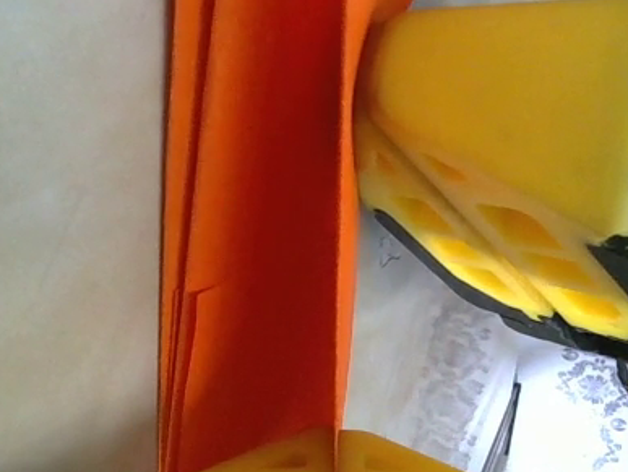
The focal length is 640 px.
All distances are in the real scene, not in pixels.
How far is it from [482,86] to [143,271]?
0.156 feet

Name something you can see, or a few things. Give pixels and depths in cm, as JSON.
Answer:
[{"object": "folded paper", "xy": [260, 159], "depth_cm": 8.0}]

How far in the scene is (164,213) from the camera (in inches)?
2.75

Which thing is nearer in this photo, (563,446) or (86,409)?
(86,409)

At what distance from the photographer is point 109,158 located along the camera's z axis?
2.42 inches

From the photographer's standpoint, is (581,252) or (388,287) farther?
(388,287)

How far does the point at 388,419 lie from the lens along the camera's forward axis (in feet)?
0.587

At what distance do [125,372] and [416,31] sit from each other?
55 millimetres

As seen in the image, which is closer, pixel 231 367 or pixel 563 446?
pixel 231 367

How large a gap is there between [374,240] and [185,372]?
0.068 meters

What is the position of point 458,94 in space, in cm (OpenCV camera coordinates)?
(1.9, -1.8, 8.1)

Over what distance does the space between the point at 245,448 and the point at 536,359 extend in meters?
0.599

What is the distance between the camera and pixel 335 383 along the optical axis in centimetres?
9.4

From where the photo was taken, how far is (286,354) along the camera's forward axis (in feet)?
0.299

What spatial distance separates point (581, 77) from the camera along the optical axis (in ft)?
0.257

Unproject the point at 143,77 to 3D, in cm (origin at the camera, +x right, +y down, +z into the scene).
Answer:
(-1.7, -1.6, 6.4)

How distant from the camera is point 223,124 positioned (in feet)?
0.239

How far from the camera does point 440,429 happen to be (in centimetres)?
25.9
